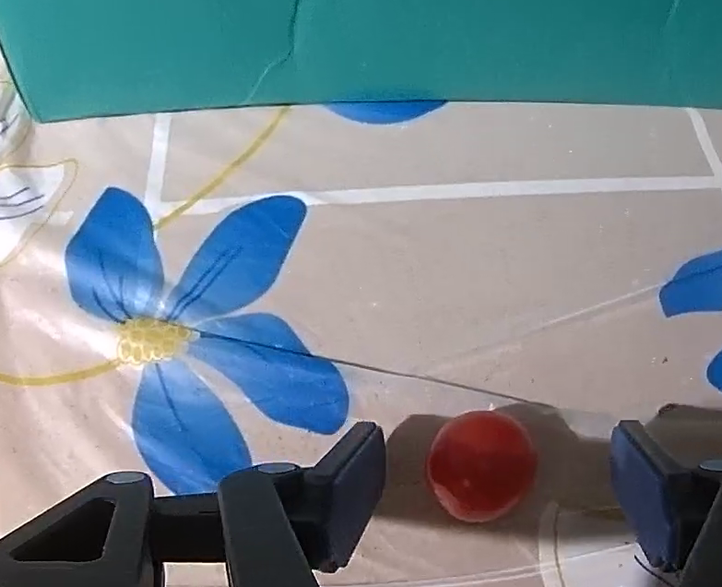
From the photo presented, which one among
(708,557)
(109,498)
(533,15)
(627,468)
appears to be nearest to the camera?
(708,557)

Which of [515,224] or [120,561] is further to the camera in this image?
[515,224]

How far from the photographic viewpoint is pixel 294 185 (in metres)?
0.220

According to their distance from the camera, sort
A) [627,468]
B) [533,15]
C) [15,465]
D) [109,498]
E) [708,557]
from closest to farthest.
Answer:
[708,557], [109,498], [627,468], [15,465], [533,15]

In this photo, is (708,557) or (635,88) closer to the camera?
(708,557)

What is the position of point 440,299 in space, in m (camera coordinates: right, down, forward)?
(0.023, 0.002, 0.199)

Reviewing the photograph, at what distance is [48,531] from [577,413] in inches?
5.51

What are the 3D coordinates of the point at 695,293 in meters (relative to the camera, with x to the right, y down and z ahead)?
(0.105, 0.001, 0.199)

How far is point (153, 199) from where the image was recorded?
217 mm

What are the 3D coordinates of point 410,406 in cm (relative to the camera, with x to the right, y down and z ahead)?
(1.3, 3.0, 18.2)

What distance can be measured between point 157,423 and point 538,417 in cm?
10.3

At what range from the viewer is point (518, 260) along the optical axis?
0.206m

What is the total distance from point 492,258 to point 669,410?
70 millimetres

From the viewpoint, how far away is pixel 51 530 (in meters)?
0.086

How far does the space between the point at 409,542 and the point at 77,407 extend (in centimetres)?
9.7

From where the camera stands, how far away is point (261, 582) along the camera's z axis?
0.074 meters

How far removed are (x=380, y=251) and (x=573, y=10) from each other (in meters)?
0.100

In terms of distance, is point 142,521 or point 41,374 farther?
point 41,374

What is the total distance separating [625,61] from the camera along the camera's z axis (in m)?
0.222

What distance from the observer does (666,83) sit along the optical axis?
23.1cm

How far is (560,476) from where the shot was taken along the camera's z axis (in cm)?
17.1

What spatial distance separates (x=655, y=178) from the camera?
223 millimetres

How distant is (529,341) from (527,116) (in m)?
0.090
